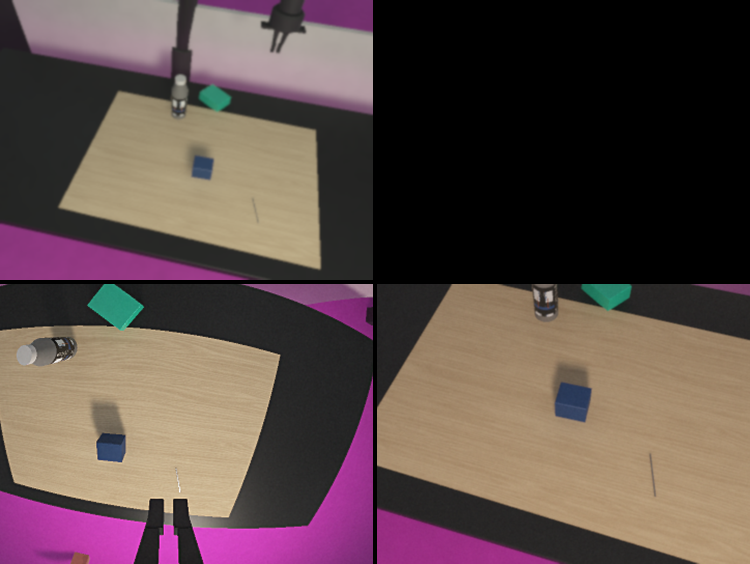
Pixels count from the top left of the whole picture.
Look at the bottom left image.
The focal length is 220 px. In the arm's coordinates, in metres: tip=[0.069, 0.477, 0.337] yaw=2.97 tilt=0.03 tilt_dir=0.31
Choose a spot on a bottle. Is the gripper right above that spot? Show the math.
Bottle: at (47, 350)
Going straight down, the gripper lands at: (171, 385)
Error right in the picture ≈ -0.190 m
Error up in the picture ≈ 0.088 m
Picture right, in the arm's axes = (cos(yaw), sin(yaw)) = (cos(2.97), sin(2.97)) = (-0.985, 0.171)
Picture up, in the arm's axes = (-sin(yaw), cos(yaw)) = (-0.171, -0.985)
Move = error right · picture right + error up · picture up = -0.190 · (-0.985, 0.171) + 0.088 · (-0.171, -0.985) = (0.172, -0.119) m
Target = tip + move = (0.069, 0.477) + (0.172, -0.119) = (0.241, 0.358) m
Distance to move = √(0.172² + (-0.119)²) = 0.209 m
Lined up (within 0.02 m)? 0.209 ≥ 0.02, so no
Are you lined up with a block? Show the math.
Block: at (111, 447)
Going straight down, the gripper lands at: (171, 385)
Error right in the picture ≈ -0.121 m
Error up in the picture ≈ -0.112 m
Picture right, in the arm's axes = (cos(yaw), sin(yaw)) = (cos(2.97), sin(2.97)) = (-0.985, 0.171)
Picture up, in the arm's axes = (-sin(yaw), cos(yaw)) = (-0.171, -0.985)
Move = error right · picture right + error up · picture up = -0.121 · (-0.985, 0.171) + (-0.112) · (-0.171, -0.985) = (0.138, 0.090) m
Target = tip + move = (0.069, 0.477) + (0.138, 0.090) = (0.207, 0.567) m
Distance to move = √(0.138² + 0.090²) = 0.165 m
Lined up (within 0.02 m)? 0.165 ≥ 0.02, so no
